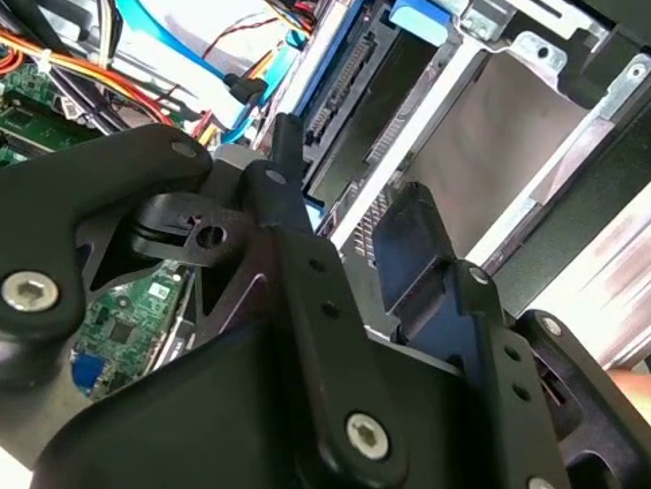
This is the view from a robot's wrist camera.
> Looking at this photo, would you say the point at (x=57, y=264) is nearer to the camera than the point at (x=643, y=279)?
Yes.
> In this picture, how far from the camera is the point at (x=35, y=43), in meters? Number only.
0.205
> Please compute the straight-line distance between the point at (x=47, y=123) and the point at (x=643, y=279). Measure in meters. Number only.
0.419
